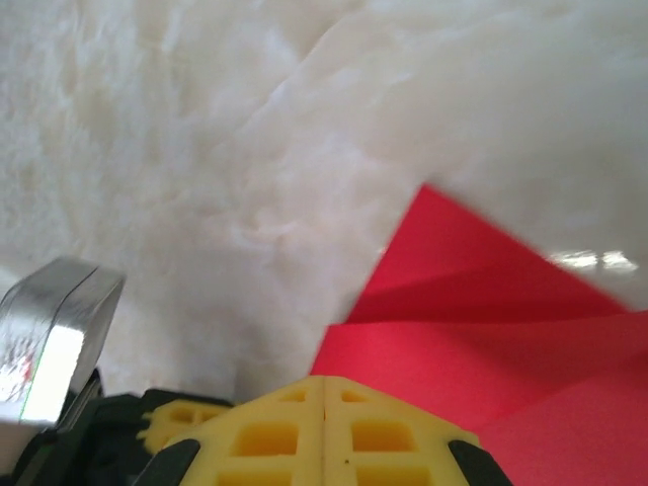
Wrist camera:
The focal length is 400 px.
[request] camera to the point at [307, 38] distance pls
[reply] 15.6 cm
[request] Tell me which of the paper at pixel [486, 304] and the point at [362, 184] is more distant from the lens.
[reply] The point at [362, 184]
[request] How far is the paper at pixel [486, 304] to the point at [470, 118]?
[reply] 5.6 cm
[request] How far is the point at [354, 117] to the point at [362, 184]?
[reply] 2.5 cm
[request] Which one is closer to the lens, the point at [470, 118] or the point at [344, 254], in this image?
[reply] The point at [470, 118]
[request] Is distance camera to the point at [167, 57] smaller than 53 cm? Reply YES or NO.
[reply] YES
